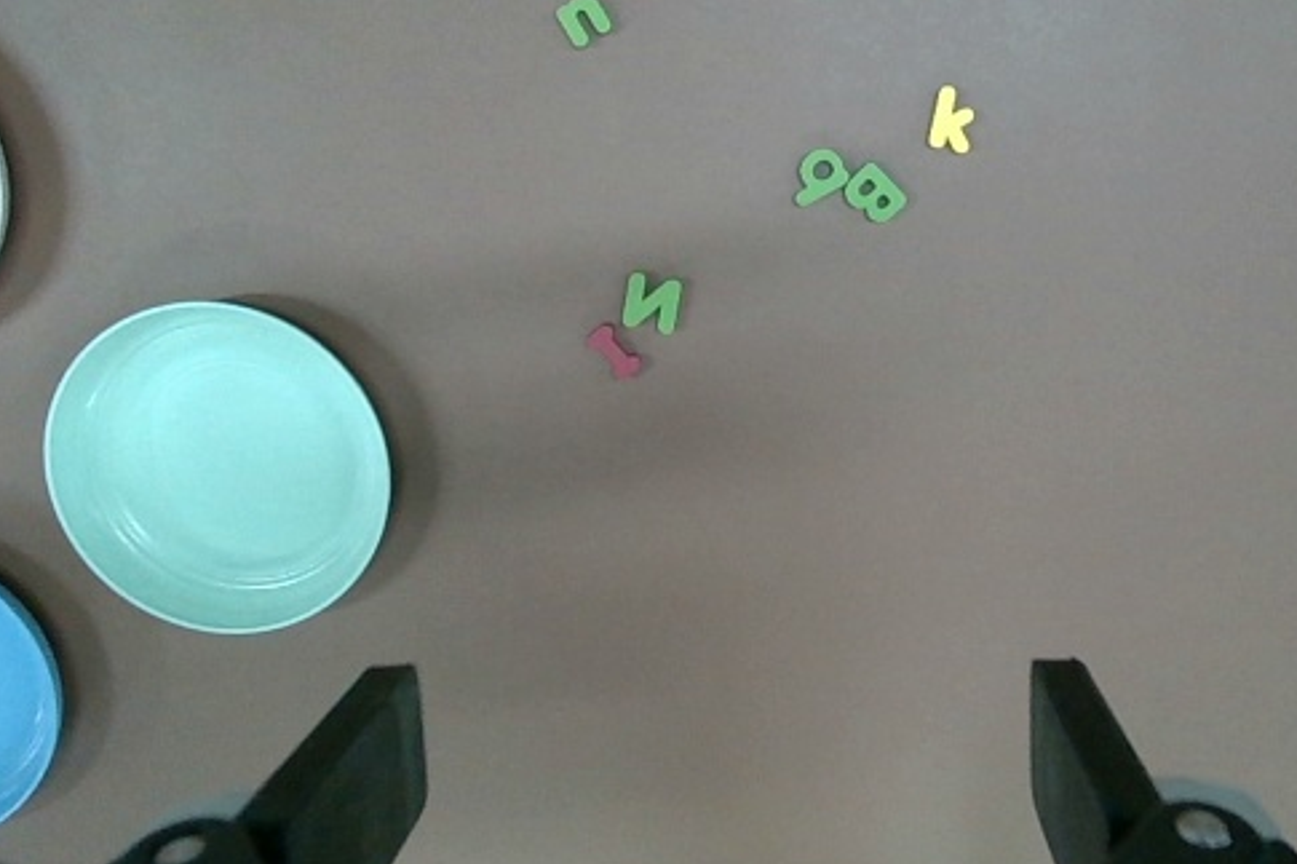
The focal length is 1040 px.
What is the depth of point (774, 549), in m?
0.617
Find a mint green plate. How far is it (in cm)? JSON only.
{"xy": [212, 445], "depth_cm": 60.5}
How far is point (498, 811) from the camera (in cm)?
65.2
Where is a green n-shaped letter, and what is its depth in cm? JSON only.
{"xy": [659, 303], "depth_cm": 58.8}
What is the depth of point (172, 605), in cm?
60.9
